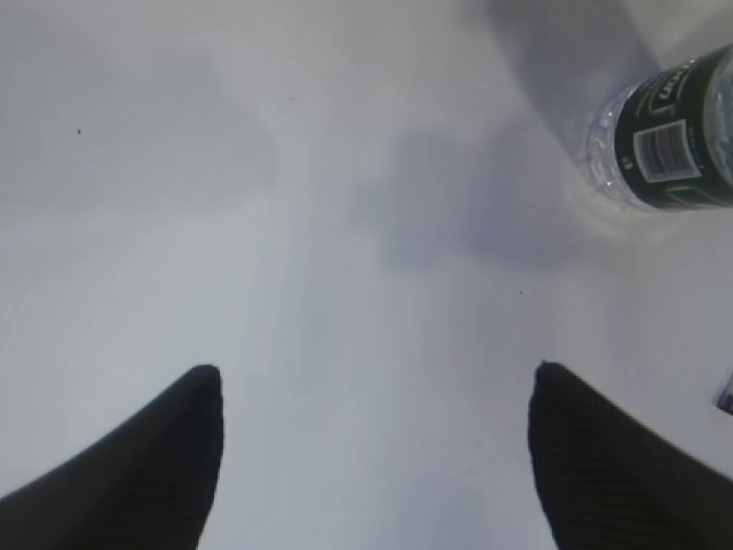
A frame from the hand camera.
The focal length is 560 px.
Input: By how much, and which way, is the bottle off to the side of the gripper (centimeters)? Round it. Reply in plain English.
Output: 11 centimetres to the right to line up with the bottle.
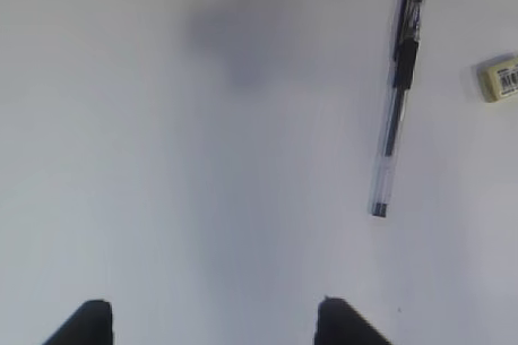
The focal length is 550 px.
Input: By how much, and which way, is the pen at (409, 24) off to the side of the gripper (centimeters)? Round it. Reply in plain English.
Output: 13 centimetres to the right to line up with the pen at (409, 24).
